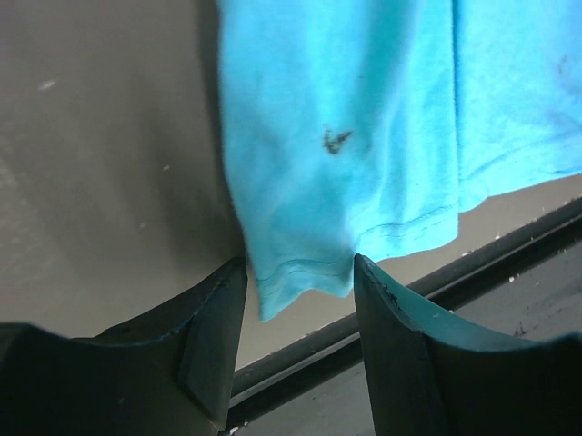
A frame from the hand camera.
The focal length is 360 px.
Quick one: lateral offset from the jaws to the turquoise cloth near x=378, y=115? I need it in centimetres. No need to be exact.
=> 3 cm right, more or less.
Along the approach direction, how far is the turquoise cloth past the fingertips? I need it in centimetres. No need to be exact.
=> Estimated 3 cm.
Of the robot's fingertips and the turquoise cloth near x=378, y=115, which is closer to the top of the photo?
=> The turquoise cloth near x=378, y=115 is nearer the top of the photo than the robot's fingertips.
